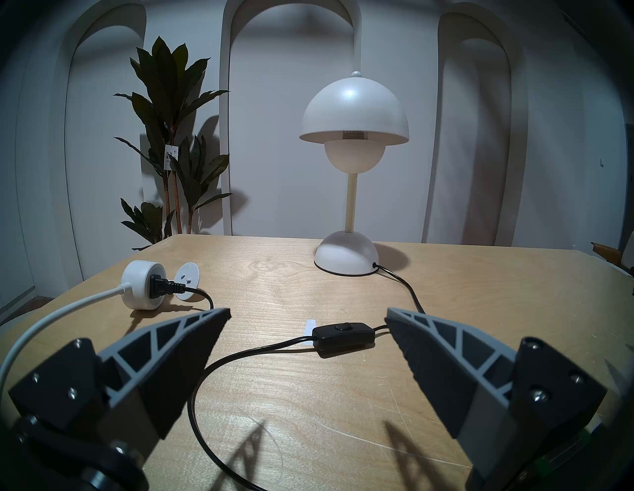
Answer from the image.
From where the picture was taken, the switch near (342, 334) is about 22.0 centimetres away.
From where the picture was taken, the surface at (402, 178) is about 151.1 centimetres away.
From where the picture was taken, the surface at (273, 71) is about 143.1 centimetres away.
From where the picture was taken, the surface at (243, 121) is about 150.3 centimetres away.
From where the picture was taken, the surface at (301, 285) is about 35.9 centimetres away.
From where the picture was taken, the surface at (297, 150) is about 157.9 centimetres away.
